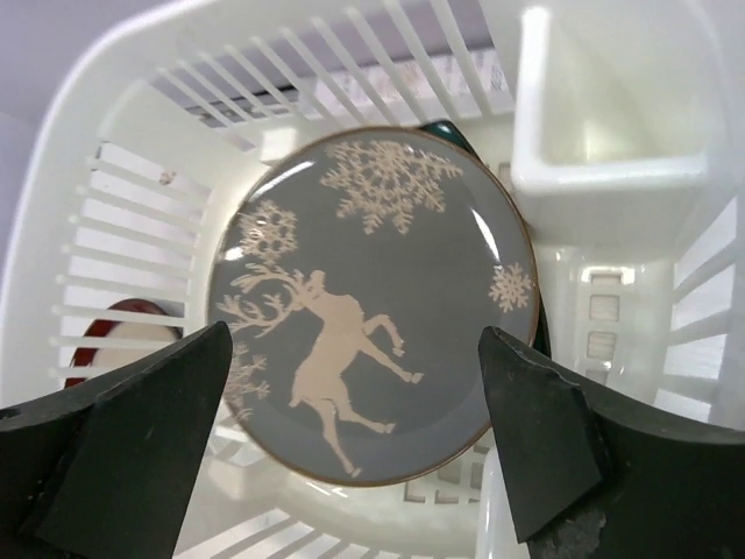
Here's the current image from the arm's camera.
Query: After a 30 centimetres push forward along its pointing axis, is the end effector still shy of the plate at <368, 259>? True or false?
Result: false
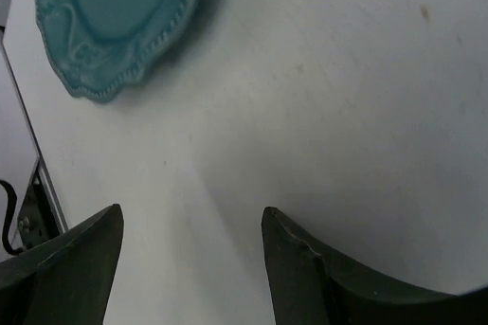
Query: After a 5 centimetres push forward along its pointing axis, is the end effector still shy of the plate at <117, 0>? True or false?
Result: true
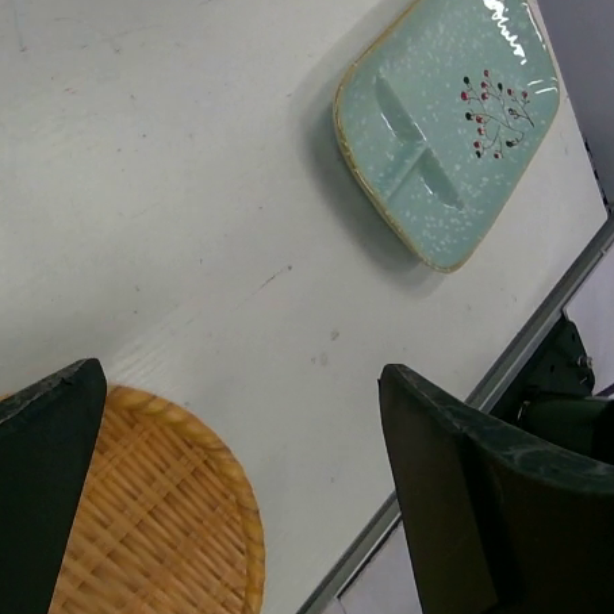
Query: After a 50 centimetres push forward along its pointing axis, is the end effector still shy of the teal scalloped plate at <446, 107>? True or false?
Result: false
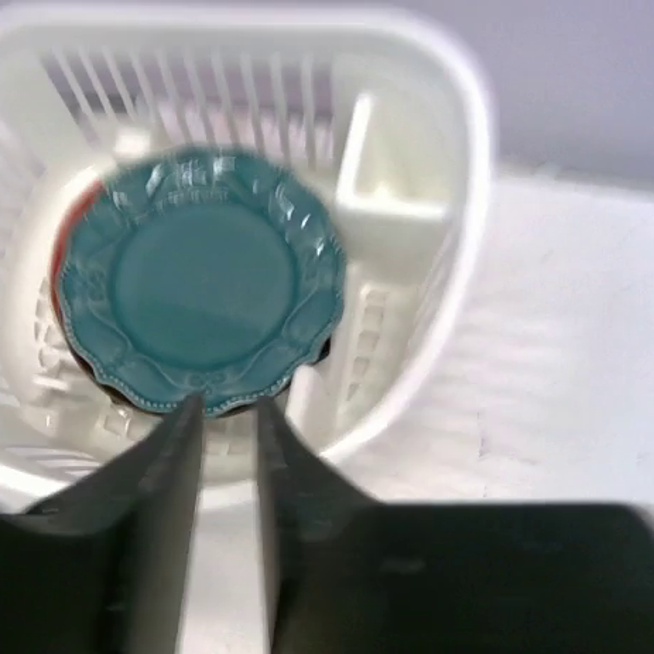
Query: After a 50 centimetres push forward along its pointing axis, is the end effector still shy of the teal scalloped plate at <199, 276>? True or false?
Result: false
